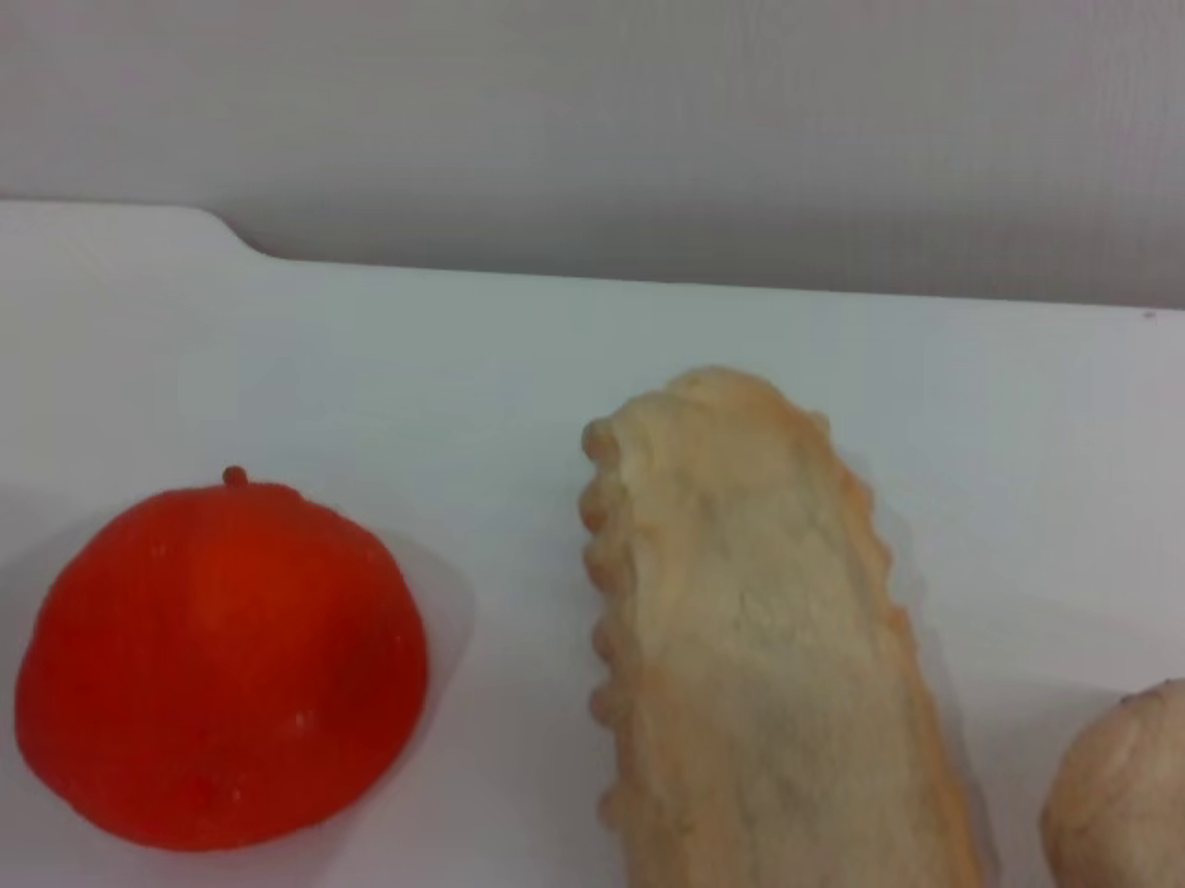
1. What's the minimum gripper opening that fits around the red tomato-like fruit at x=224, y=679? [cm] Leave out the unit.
8.6
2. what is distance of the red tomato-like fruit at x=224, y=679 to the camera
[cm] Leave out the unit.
23.8
